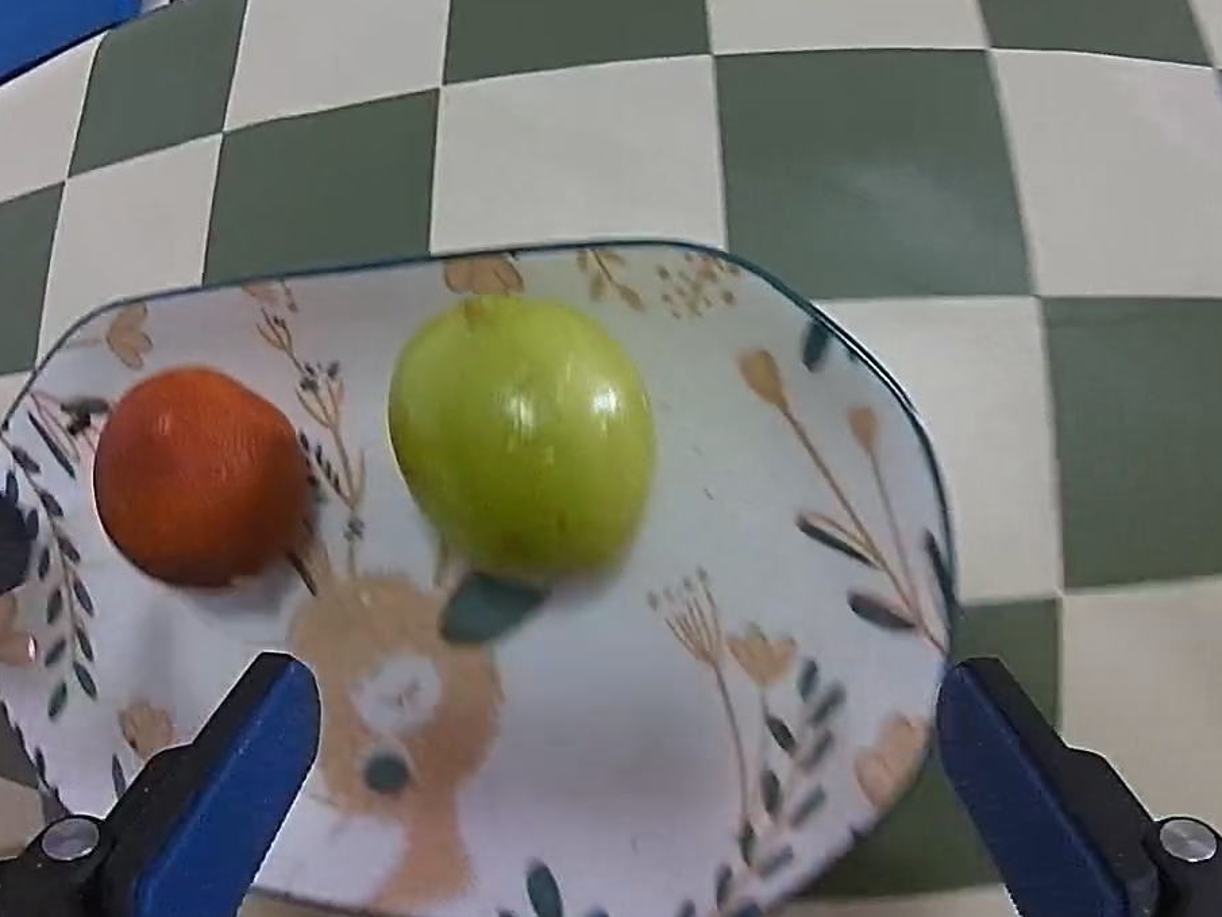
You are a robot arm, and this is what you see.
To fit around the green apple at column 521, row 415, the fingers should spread 5 centimetres.
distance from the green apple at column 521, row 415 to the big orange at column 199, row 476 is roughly 8 centimetres
